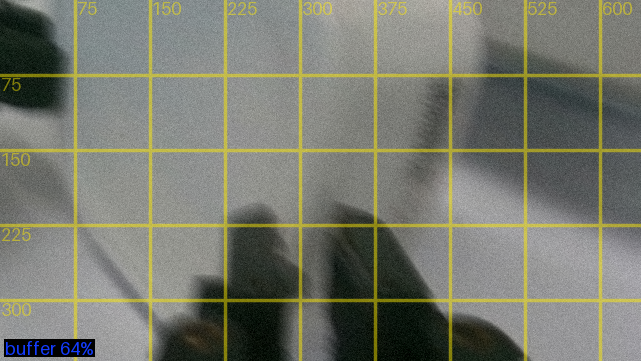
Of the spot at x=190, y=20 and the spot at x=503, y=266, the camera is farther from the spot at x=503, y=266.
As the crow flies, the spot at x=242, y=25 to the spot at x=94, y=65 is 0.085m.
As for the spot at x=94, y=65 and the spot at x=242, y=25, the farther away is the spot at x=94, y=65.
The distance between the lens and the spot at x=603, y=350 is 0.156m.
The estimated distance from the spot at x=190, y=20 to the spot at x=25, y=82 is 0.078m.
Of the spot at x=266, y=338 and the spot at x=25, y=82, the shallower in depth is the spot at x=266, y=338.
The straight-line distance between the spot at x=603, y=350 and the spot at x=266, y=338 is 0.124m.
